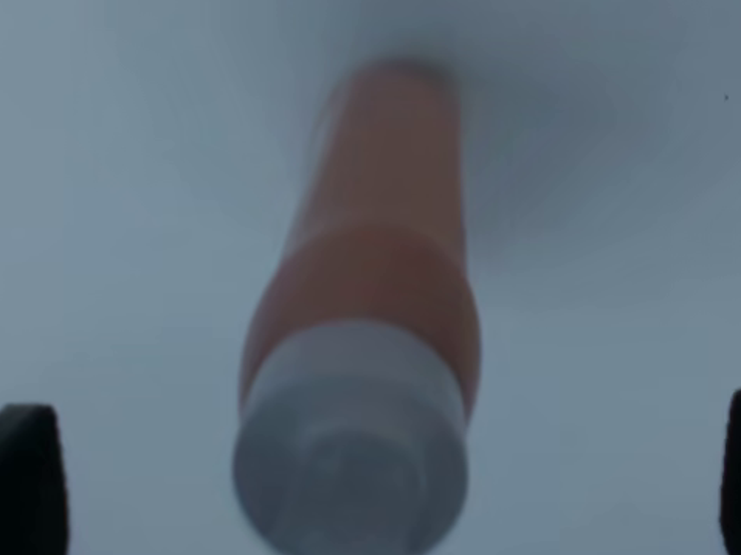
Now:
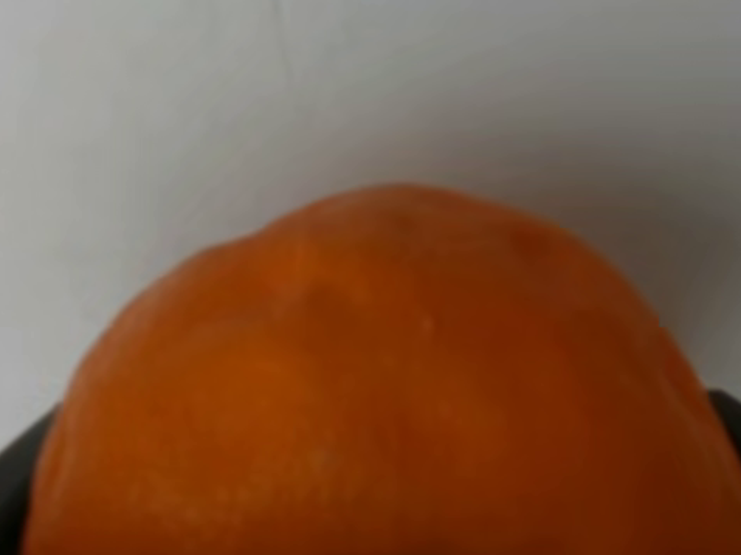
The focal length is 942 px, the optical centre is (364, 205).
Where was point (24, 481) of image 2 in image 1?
on the gripper
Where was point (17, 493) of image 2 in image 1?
on the gripper
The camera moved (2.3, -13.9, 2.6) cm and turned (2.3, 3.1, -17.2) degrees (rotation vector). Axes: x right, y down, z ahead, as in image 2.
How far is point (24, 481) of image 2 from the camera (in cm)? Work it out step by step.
In image 1: it moves with the camera, so can't triangulate
Estimated depth ~ 10.0 cm
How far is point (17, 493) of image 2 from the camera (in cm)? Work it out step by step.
In image 1: it moves with the camera, so can't triangulate
Estimated depth ~ 9.9 cm
